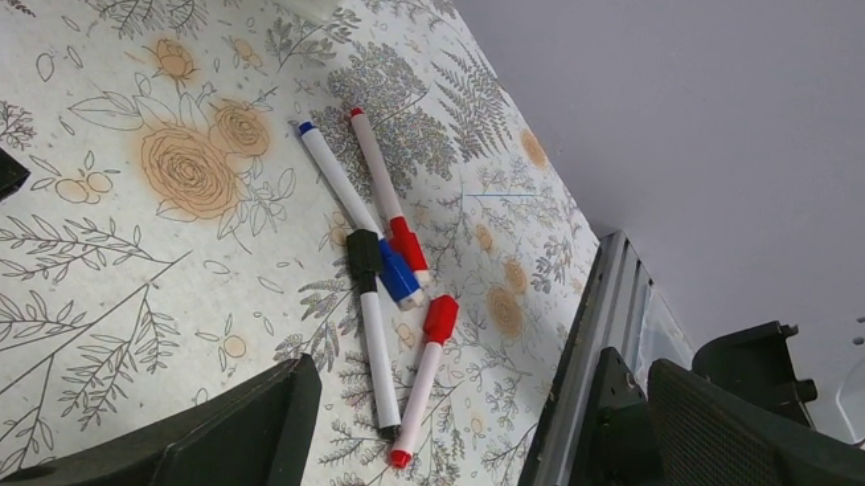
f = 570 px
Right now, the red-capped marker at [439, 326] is 0.168 meters from the gripper tips.
